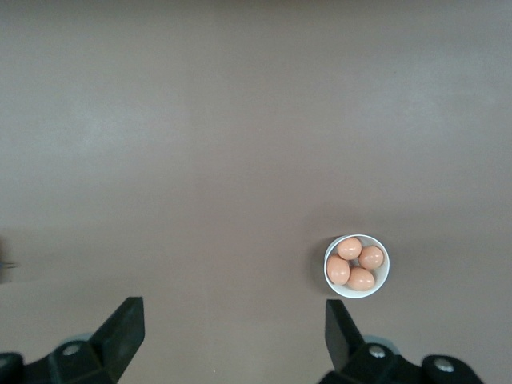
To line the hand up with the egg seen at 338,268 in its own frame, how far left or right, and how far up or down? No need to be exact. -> In the gripper's frame, pointing the fingers straight at the egg seen at 338,268 calls for a shift of 6 inches right and 5 inches down.
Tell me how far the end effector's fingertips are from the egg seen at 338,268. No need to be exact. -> The fingertips are 17 inches from the egg seen at 338,268.
